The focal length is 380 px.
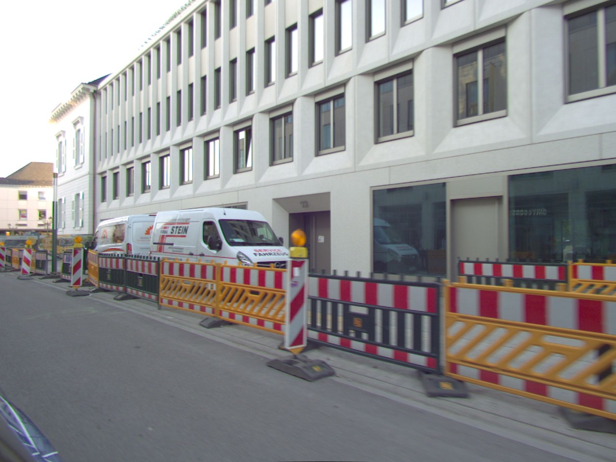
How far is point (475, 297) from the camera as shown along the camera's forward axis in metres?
8.19

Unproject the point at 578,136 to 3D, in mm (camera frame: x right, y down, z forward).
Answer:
(5637, -1908, 7780)

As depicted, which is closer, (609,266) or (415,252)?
(609,266)

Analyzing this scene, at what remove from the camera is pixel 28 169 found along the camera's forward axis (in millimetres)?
80994

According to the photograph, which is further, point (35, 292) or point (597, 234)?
point (35, 292)

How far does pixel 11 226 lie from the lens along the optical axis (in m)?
75.4

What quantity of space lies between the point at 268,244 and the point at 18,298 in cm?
671

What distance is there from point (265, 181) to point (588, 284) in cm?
1126

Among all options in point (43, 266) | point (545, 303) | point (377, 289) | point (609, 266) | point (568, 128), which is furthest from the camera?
point (43, 266)

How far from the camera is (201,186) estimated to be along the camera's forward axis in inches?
757

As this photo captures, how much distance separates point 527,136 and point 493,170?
998mm

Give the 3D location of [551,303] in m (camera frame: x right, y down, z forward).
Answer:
(4.77, 1.37, 7.33)

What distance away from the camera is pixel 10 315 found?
7.87m

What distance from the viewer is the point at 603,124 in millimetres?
7480

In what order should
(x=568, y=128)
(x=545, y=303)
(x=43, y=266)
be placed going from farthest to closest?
(x=43, y=266) → (x=568, y=128) → (x=545, y=303)

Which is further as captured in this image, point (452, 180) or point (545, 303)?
point (452, 180)

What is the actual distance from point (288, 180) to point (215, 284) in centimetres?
794

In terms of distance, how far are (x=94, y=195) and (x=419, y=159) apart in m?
28.3

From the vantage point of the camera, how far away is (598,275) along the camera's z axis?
6.74 metres

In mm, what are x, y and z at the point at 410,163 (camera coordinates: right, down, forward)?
(2877, -1856, 10651)

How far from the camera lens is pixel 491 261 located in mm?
9101

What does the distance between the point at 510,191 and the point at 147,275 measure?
8.50 metres

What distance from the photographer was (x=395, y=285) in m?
10.9
